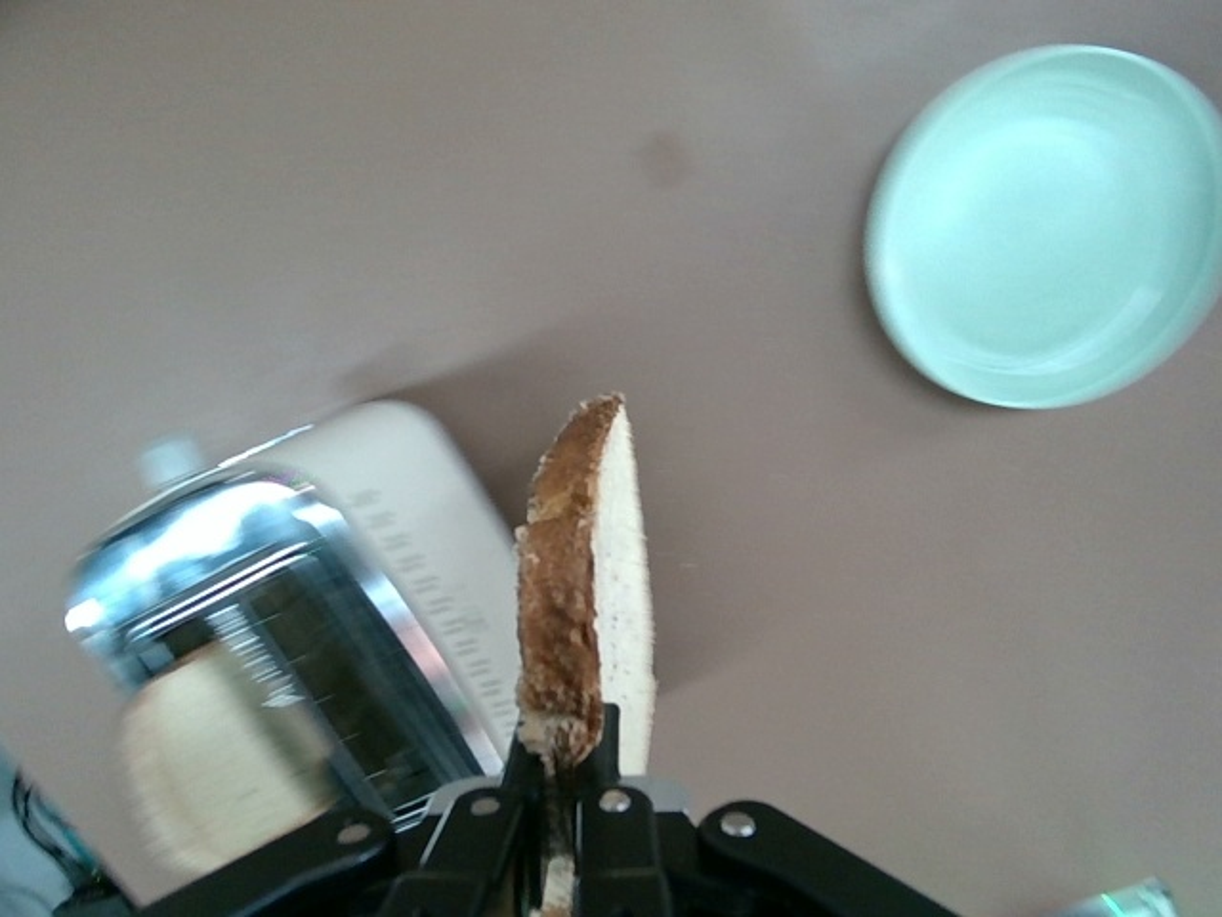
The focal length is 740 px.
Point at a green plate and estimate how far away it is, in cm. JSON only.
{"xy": [1049, 228], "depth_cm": 44.0}
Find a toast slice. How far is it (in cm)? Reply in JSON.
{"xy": [583, 595], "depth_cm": 12.9}
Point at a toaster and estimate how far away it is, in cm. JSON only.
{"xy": [289, 652], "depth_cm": 35.9}
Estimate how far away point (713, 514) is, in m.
0.508
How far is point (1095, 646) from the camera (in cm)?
51.7
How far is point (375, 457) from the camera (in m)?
0.399
